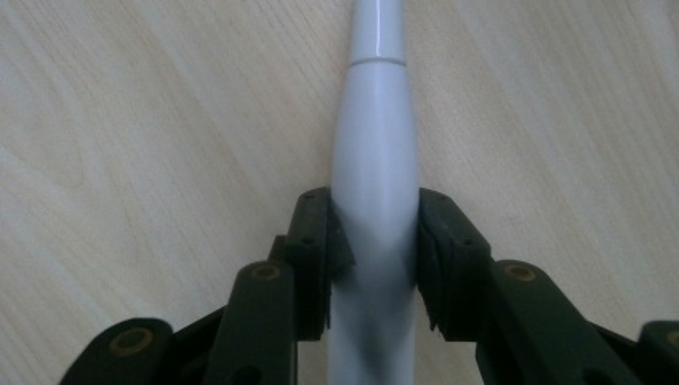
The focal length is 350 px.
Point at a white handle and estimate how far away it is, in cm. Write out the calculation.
Position in the image: (373, 161)
Edge pixels: (331, 191), (418, 193)
Apparent size = sqrt((418 - 331)**2 + (193 - 191)**2) = 87 px
Actual size ~ 2.2 cm
Distance from the camera = focal length * actual size / apparent size = 350 * 2.2 / 87 = 8.9 cm
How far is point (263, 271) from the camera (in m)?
0.07
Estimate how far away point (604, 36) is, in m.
0.11
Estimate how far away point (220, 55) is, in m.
0.11
